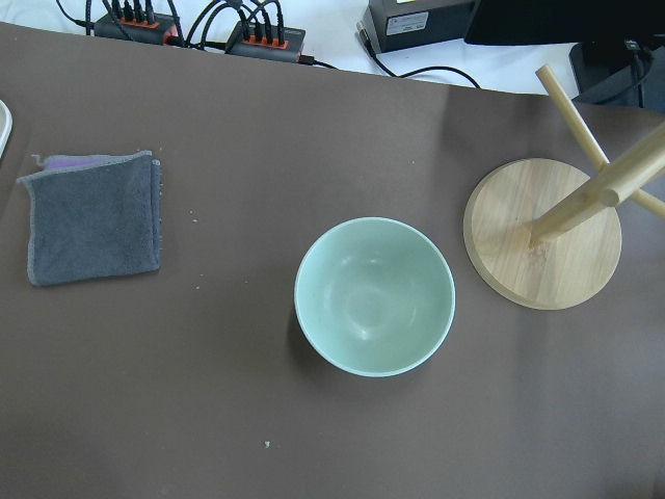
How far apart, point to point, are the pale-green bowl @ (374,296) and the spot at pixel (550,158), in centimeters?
23.2 centimeters.

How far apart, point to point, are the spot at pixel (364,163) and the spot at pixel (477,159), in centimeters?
11.6 centimeters.

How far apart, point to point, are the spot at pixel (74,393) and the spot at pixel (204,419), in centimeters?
12.3 centimeters.

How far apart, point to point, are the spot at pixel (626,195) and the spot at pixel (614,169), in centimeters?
2.5 centimeters.

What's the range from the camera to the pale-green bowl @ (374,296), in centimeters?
44.8 centimeters.

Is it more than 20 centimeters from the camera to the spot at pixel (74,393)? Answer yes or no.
Yes.

